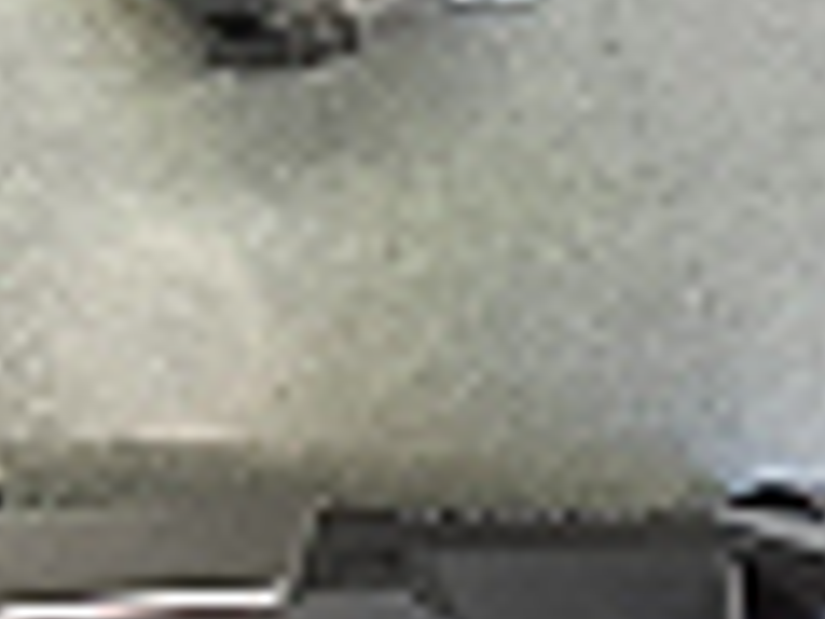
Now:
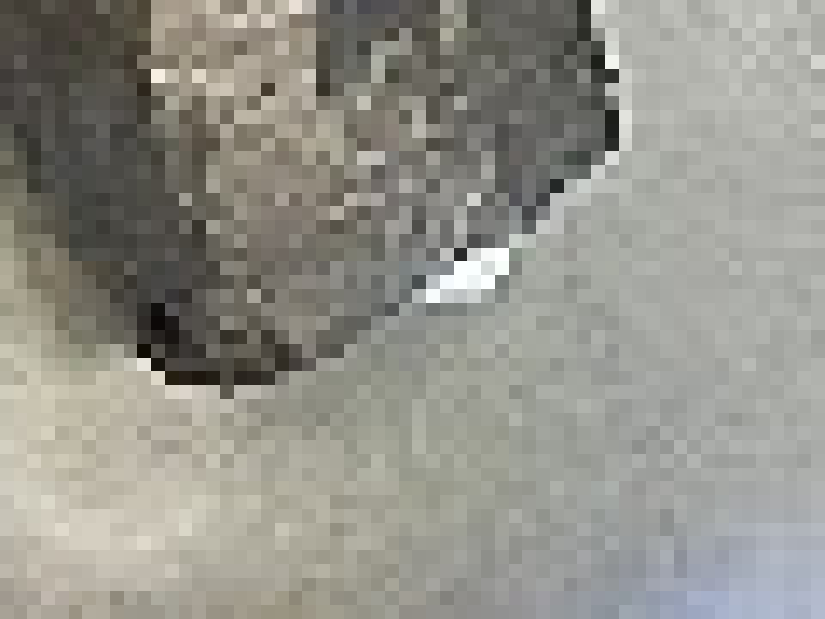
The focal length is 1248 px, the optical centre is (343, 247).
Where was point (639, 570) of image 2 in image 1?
[665, 311]
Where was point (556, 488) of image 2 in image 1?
[588, 231]
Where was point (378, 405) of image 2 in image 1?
[427, 143]
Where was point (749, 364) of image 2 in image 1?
[771, 134]
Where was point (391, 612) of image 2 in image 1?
[439, 325]
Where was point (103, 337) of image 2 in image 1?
[181, 58]
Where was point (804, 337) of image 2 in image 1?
[824, 113]
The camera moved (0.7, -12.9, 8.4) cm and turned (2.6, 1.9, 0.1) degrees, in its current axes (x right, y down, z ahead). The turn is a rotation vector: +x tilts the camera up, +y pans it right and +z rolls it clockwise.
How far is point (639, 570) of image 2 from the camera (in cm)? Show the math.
In image 1: (665, 311)
Lens distortion: small
Corrected for the turn = (665, 311) rotated by (-2.6, -1.9, -0.1) degrees = (622, 367)
Disparity in y = 367 - 570 = -203 px
Pixels from centre = 367 - 247 = 120 px
Depth = (focal length * move down - pixels from centre * move ahead) / disparity = (1248 * (-12.9) - 120 * 8.4) / (-203) = (-16099.2 - 1008) / (-203) = -17107.2 / (-203) = 84.3 cm
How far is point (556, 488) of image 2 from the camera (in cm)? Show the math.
In image 1: (588, 231)
Lens distortion: small
Corrected for the turn = (588, 231) rotated by (-2.6, -1.9, -0.1) degrees = (545, 287)
Disparity in y = 287 - 488 = -201 px
Pixels from centre = 287 - 247 = 40 px
Depth = (focal length * move down - pixels from centre * move ahead) / disparity = (1248 * (-12.9) - 40 * 8.4) / (-201) = (-16099.2 - 336) / (-201) = -16435.2 / (-201) = 81.8 cm
